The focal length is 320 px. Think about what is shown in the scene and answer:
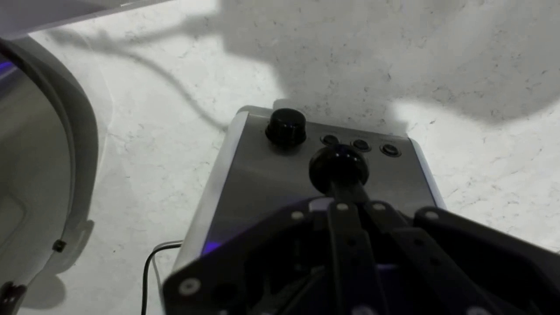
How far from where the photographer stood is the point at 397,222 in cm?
11.6

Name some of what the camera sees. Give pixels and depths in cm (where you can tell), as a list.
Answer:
- black round press handle (339, 168): 16.7 cm
- black dial (286, 127): 21.9 cm
- cord (146, 267)

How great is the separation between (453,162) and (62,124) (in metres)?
0.333

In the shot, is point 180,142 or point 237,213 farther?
point 180,142

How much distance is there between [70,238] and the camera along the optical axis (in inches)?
16.44

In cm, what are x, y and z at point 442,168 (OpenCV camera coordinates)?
(15.0, 0.9, 30.1)

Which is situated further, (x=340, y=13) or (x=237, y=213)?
(x=340, y=13)

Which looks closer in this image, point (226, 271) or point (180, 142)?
point (226, 271)

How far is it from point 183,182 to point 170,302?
271mm

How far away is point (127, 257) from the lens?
434 mm

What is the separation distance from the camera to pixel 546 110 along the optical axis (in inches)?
10.16

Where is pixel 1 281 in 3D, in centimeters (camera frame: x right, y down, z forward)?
(-21.8, 9.5, 24.9)

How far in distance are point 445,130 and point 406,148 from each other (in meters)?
0.062

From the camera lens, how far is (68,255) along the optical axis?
0.445 meters

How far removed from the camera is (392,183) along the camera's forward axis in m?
0.207

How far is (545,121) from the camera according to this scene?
264 mm

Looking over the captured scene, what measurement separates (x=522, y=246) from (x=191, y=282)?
10.2 cm

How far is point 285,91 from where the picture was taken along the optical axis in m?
0.266
